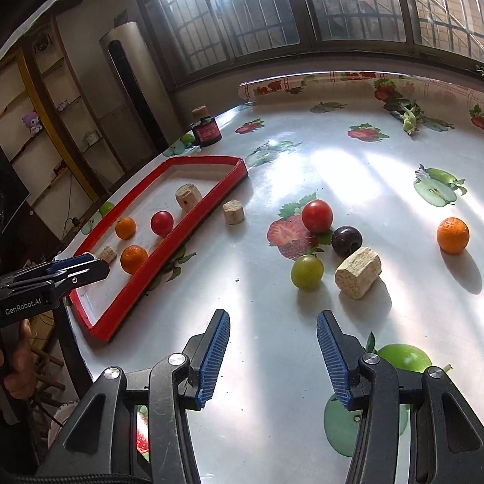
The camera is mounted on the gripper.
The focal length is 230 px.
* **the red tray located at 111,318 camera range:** 19.1 centimeters
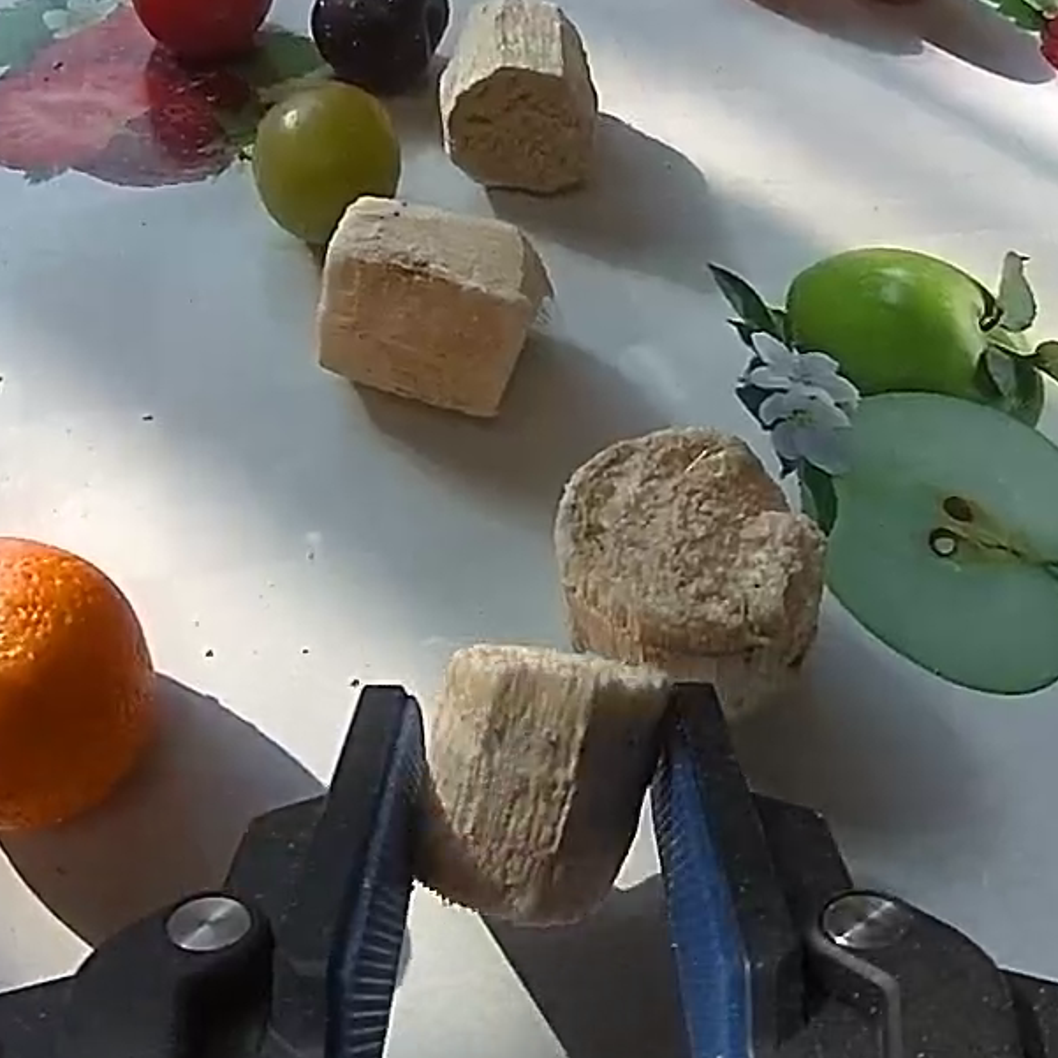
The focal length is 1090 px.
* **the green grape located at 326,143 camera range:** 16.9 centimeters
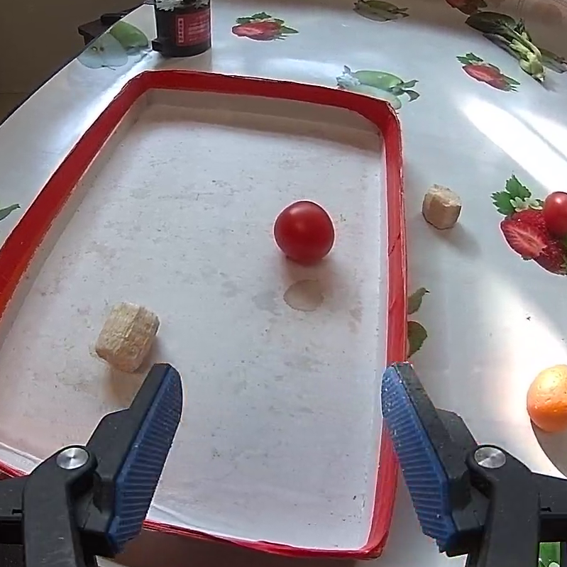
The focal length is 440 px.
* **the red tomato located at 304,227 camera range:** 22.7 centimeters
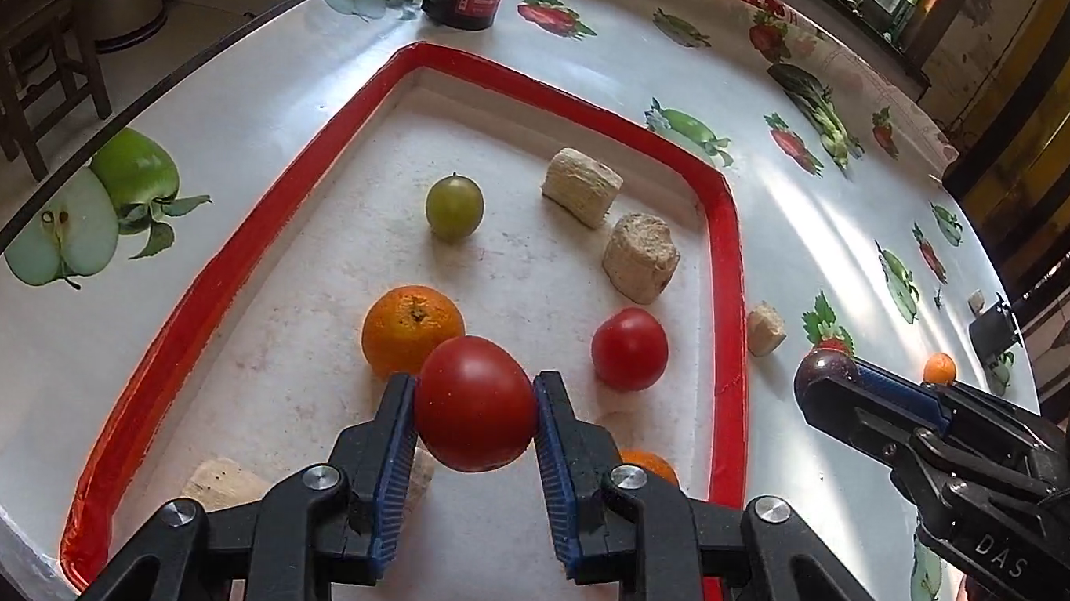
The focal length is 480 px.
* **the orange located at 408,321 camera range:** 15.5 centimeters
